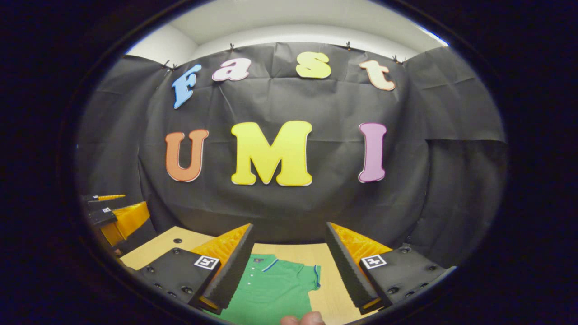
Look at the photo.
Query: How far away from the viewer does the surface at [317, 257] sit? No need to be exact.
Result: approx. 497 mm
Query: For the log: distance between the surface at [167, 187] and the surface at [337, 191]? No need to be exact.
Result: approx. 897 mm
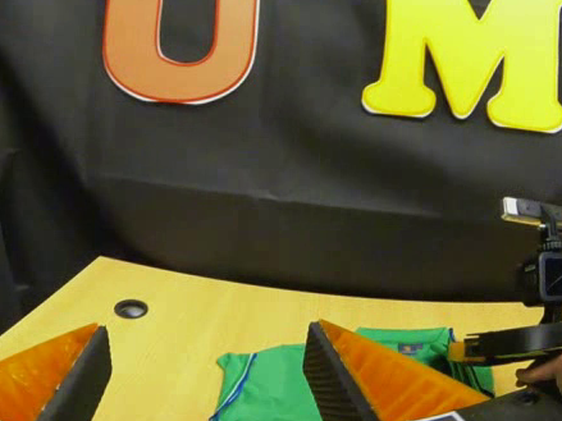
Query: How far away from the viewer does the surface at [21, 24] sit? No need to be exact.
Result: approx. 522 mm
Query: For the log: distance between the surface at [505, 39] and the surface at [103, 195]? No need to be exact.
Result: approx. 716 mm
